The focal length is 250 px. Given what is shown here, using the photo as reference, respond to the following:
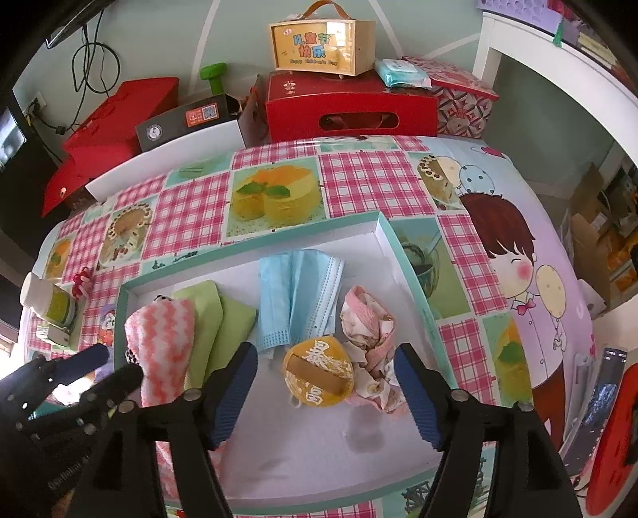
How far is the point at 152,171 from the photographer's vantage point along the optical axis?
1.148ft

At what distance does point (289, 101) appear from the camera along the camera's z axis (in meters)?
0.334

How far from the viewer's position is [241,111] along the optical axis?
32.7 cm

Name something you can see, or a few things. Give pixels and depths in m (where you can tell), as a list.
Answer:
- crumpled pink floral cloth (371, 339): 0.170 m
- green folded cloths (215, 319): 0.192 m
- yellow carry case (321, 44)
- blue face masks (297, 295): 0.193 m
- round yellow pouch (319, 373): 0.157 m
- sock (160, 335): 0.149 m

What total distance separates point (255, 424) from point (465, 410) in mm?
164

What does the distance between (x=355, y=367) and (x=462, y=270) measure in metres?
0.150

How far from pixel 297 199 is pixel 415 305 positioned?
0.174m

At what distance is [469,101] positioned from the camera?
1.199ft

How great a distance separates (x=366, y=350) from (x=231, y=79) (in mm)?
693

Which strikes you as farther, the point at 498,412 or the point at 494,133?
the point at 494,133

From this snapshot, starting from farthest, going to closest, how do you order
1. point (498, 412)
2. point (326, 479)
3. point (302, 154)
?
point (302, 154)
point (326, 479)
point (498, 412)

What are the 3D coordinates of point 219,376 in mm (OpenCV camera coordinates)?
(-41, 38, 85)

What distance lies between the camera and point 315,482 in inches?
5.75

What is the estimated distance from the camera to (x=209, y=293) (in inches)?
8.30

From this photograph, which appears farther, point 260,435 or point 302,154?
point 302,154

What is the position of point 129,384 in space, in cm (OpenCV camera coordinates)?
(-12.4, 6.6, 11.0)

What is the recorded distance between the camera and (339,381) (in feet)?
0.500

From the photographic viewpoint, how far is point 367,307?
0.570 feet
